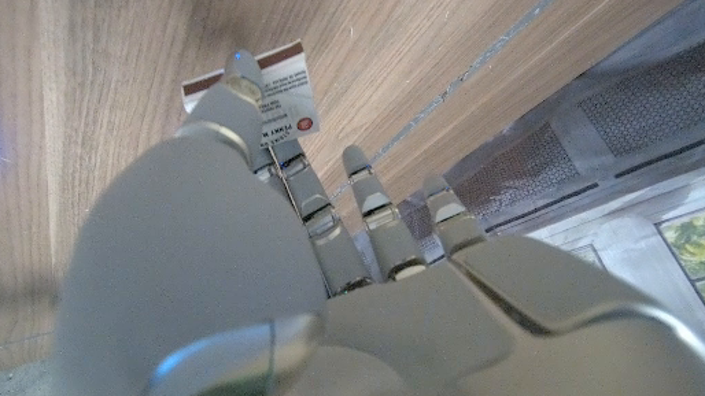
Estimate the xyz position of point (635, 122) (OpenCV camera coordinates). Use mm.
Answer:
(371, -90, 458)

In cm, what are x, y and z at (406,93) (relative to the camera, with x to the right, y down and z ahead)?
(5.5, -10.1, 34.1)

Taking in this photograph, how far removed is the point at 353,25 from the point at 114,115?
7.01 inches

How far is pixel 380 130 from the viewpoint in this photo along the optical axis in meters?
0.39

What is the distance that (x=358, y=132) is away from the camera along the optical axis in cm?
36.5

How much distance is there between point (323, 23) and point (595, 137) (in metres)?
0.45

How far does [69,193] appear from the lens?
23.3cm

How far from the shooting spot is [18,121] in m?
0.17

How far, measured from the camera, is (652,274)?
1.407 feet

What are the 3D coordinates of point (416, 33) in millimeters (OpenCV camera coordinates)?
(51, -124, 268)

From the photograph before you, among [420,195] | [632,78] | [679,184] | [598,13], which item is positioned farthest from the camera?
[420,195]

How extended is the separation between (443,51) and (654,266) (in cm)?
37.9

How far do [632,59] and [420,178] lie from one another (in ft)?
1.07

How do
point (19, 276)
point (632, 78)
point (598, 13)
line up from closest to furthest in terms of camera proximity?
point (19, 276) < point (598, 13) < point (632, 78)

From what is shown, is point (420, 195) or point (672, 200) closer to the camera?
point (672, 200)

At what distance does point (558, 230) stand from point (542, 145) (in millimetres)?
126

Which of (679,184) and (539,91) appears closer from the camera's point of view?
(679,184)

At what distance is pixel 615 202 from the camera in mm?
453

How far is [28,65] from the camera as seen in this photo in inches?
5.80

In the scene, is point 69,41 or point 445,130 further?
point 445,130

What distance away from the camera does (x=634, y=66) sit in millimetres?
482

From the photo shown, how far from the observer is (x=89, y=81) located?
16.9 centimetres
